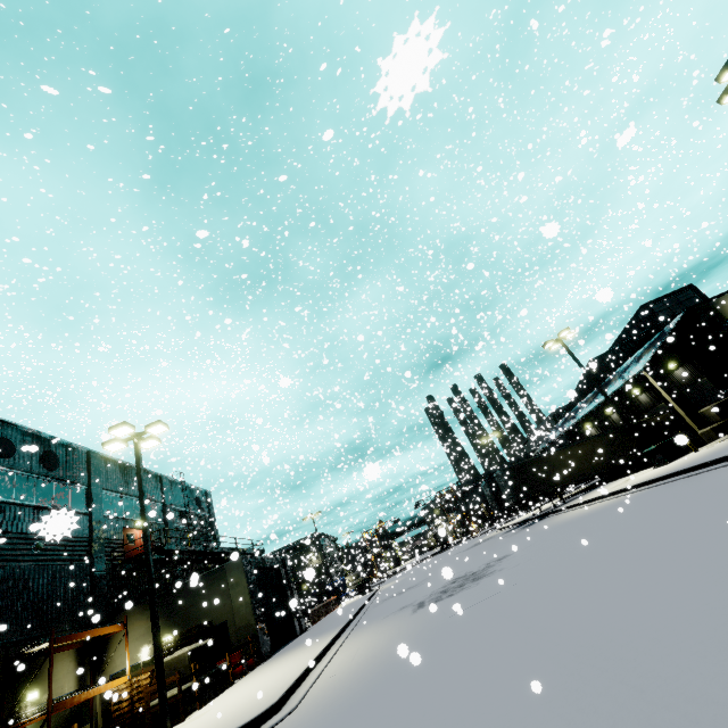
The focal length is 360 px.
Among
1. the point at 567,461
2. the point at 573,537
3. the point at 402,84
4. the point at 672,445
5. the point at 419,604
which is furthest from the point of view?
the point at 567,461

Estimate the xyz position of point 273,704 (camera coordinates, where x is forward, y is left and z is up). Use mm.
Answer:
(7793, 1936, -7294)

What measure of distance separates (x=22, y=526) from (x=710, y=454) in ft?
103

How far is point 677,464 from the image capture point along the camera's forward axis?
57.3ft

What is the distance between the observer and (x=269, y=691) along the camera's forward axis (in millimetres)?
9484

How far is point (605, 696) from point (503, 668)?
195 centimetres

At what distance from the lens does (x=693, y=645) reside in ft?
11.0

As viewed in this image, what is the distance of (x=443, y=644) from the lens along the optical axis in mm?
7301

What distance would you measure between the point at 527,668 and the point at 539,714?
48.4 inches

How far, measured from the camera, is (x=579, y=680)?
145 inches

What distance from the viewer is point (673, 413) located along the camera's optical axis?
100 ft

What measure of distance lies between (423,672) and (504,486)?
26.9m

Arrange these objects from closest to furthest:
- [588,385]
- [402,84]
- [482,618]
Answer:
[402,84], [482,618], [588,385]

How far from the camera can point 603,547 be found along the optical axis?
9.04 m

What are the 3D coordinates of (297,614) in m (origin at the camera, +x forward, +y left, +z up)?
(23.52, 4.30, -16.20)

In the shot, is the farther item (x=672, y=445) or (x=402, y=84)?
(x=672, y=445)

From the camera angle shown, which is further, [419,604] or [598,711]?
[419,604]

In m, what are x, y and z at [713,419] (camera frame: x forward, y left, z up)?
(21.83, -20.98, -3.31)

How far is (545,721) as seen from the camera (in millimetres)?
3270

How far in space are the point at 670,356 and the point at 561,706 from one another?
34143 millimetres

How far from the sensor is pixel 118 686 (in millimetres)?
16453

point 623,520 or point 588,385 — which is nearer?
point 623,520

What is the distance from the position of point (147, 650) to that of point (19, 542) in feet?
26.7
